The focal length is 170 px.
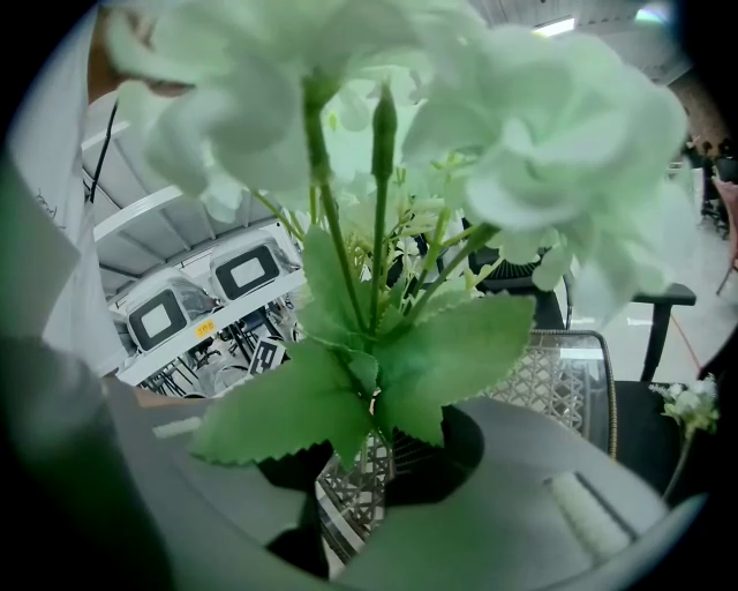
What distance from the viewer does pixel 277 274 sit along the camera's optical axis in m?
0.68

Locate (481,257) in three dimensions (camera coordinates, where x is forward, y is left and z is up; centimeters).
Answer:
(94.0, -67.1, 19.2)

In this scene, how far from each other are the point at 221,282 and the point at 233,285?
48 millimetres

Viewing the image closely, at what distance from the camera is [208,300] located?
0.53 m

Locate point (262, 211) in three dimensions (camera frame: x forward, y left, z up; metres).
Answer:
(0.855, 0.610, 0.444)

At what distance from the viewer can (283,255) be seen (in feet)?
2.37

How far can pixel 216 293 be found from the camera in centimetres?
56.0

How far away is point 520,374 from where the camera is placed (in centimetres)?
30.2

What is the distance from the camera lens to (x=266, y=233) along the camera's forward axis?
2.159 feet

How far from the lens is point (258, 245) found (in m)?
0.63

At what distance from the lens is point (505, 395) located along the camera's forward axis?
28.3 centimetres

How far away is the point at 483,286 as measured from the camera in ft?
3.26

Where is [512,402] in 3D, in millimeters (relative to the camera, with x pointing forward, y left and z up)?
(260, -291, -229)
